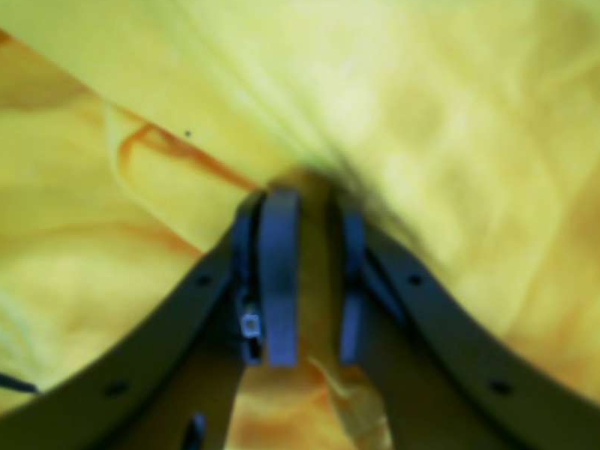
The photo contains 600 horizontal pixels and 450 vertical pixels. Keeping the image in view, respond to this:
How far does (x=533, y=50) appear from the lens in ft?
0.347

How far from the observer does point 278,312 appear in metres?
0.093

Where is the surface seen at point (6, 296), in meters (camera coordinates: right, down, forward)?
(-0.083, 0.020, 0.118)

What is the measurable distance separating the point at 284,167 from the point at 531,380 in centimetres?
8.1

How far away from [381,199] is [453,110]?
0.029m

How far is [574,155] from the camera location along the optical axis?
0.108m

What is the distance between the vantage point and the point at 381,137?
10.8 centimetres

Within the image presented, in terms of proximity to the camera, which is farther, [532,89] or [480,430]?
[532,89]

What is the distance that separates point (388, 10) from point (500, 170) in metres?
0.050

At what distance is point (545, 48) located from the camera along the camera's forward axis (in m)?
0.106

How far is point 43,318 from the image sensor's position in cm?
11.8

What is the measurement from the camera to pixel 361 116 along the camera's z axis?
10.8cm

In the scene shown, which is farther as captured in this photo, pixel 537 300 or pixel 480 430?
pixel 537 300

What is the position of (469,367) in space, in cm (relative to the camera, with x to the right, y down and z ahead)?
(2.5, 2.1, 6.0)

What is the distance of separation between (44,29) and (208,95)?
4.9cm

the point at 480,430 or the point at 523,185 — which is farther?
the point at 523,185

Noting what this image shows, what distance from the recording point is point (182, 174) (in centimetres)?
12.1

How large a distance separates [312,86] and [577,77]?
0.225 feet

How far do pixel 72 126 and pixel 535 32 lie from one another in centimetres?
13.0

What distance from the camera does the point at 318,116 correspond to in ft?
0.358

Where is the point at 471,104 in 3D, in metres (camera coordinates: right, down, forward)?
(0.045, -0.031, 0.107)
